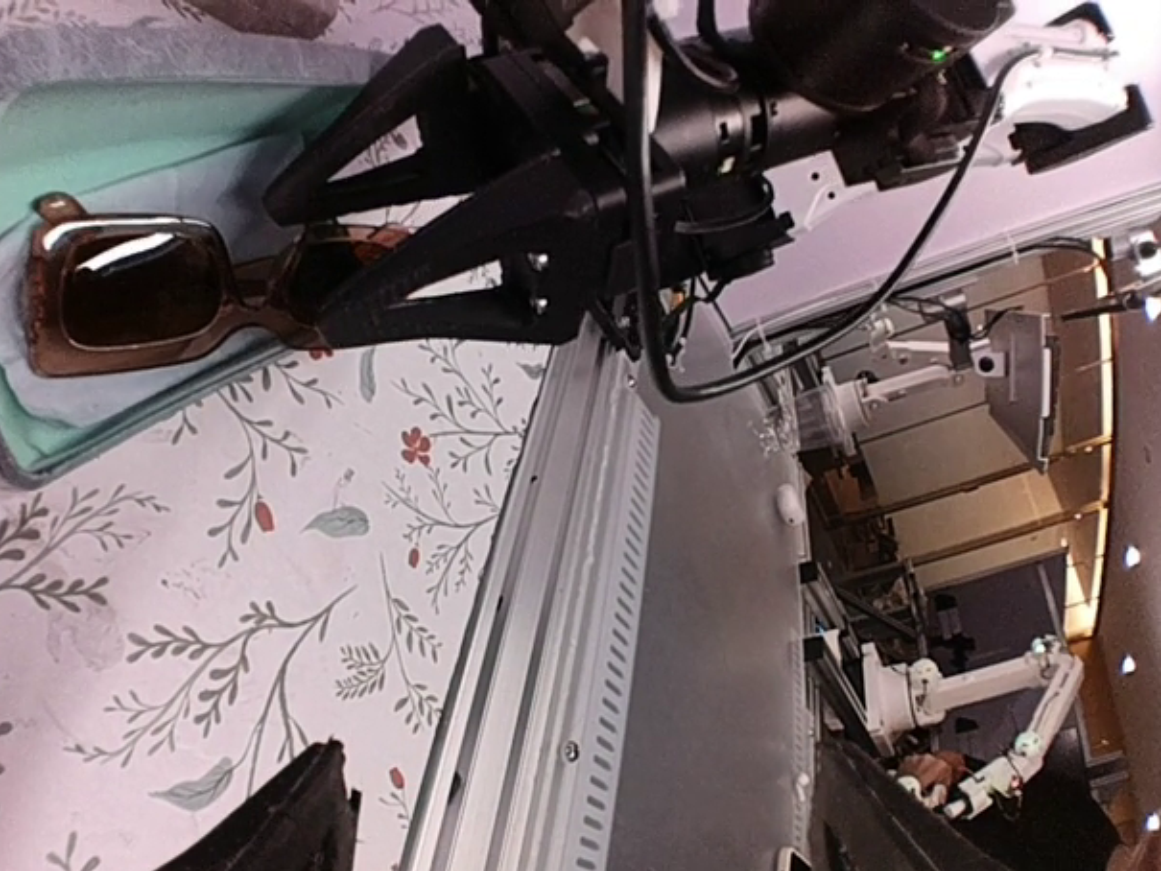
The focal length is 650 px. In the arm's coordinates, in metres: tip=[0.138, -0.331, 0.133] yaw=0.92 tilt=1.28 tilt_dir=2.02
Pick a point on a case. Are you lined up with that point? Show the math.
Case: pixel (79, 110)
Spot straight below the gripper: (209, 766)
Gap right in the image ≈ -0.114 m
Gap up in the image ≈ 0.112 m
Image right, in the arm's axes = (cos(yaw), sin(yaw)) = (cos(0.92), sin(0.92)) = (0.606, 0.796)
Image up, in the arm's axes = (-sin(yaw), cos(yaw)) = (-0.796, 0.606)
Move = gap right × image right + gap up × image up = -0.114 × (0.606, 0.796) + 0.112 × (-0.796, 0.606) = (-0.158, -0.023) m
Goal = tip + move = (0.138, -0.331) + (-0.158, -0.023) = (-0.020, -0.354) m
Length of the move = √((-0.158)² + (-0.023)²) = 0.160 m
Lined up (within 0.02 m)? 0.160 ≥ 0.02, so no
